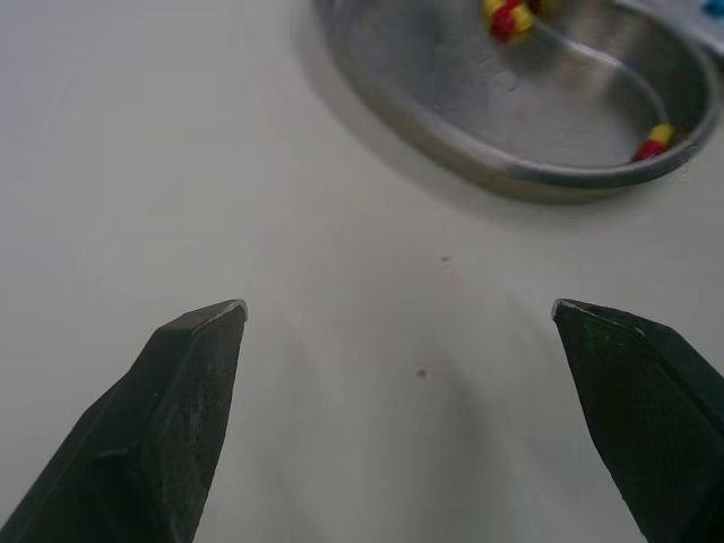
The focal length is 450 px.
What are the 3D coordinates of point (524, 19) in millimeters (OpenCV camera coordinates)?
(71, -112, 199)

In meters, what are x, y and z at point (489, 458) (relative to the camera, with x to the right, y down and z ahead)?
(0.031, 0.047, 0.111)

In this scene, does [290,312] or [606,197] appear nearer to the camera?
[290,312]

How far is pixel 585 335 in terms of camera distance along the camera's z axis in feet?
0.296

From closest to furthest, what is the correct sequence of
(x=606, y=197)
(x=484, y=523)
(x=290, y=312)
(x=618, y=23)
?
(x=484, y=523) < (x=290, y=312) < (x=606, y=197) < (x=618, y=23)

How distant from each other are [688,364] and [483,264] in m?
0.072

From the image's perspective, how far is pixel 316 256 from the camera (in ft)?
0.447

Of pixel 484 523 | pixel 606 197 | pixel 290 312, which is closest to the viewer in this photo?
pixel 484 523

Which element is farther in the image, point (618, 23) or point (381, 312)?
point (618, 23)

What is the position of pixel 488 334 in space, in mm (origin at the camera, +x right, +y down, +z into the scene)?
(34, 18, 126)

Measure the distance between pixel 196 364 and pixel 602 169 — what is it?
135 millimetres

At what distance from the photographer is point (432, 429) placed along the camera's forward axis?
0.115m

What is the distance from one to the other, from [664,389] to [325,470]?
75 millimetres

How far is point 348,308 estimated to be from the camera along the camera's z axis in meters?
0.129

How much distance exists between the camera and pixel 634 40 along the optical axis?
185 millimetres

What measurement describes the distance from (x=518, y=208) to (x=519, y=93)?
6.0 centimetres

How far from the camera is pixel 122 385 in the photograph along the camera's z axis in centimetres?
6.3

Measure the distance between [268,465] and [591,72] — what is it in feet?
0.637

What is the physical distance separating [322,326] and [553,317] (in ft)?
0.198

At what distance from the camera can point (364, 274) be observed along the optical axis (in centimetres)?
13.4

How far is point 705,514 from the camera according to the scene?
0.060 meters

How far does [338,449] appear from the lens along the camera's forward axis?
111mm

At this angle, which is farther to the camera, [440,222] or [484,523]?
[440,222]
